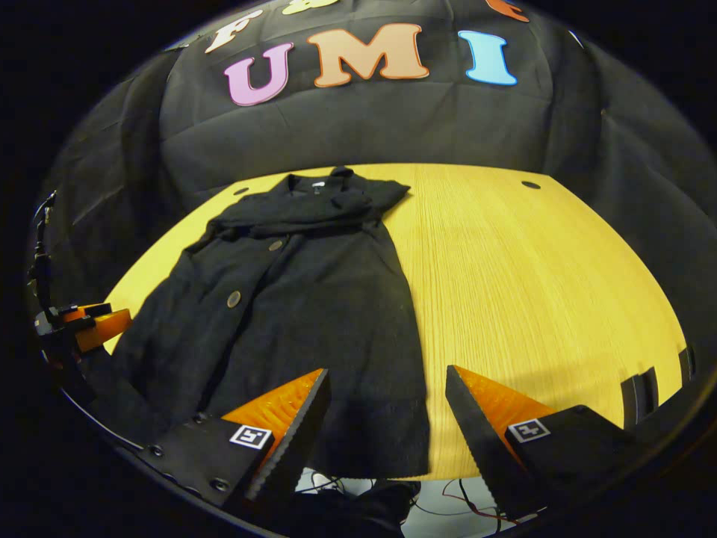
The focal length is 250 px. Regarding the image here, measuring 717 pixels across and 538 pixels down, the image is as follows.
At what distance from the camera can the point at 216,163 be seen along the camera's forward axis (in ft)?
2.650

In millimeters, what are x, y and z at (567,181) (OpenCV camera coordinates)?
(734, -390, 595)

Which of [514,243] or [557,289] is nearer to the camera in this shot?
[557,289]

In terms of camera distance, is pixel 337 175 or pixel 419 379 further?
pixel 337 175

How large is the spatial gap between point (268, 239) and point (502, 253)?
1.040ft

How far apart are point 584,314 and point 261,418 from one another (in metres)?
0.318

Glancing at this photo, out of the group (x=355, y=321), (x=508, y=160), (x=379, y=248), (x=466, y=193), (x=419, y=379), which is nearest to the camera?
(x=419, y=379)

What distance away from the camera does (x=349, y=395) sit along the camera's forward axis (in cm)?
15.8

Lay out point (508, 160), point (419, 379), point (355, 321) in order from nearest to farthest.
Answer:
point (419, 379)
point (355, 321)
point (508, 160)

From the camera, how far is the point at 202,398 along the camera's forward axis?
5.95 inches

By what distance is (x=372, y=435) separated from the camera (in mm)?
130

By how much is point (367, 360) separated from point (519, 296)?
0.177 m

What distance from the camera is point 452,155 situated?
669 mm

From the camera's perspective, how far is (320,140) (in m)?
0.720

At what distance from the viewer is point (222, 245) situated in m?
0.339

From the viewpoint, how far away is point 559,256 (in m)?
0.273

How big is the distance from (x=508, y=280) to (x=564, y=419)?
0.219 metres

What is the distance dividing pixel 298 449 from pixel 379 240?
27.4 cm

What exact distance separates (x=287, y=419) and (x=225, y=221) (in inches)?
14.20

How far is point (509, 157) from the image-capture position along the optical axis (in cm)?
61.7

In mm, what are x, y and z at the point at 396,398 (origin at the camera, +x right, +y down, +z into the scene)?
(26, 104, 152)

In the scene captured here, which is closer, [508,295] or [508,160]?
[508,295]

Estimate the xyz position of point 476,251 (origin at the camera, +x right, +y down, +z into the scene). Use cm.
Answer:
(15.2, -2.9, 29.4)
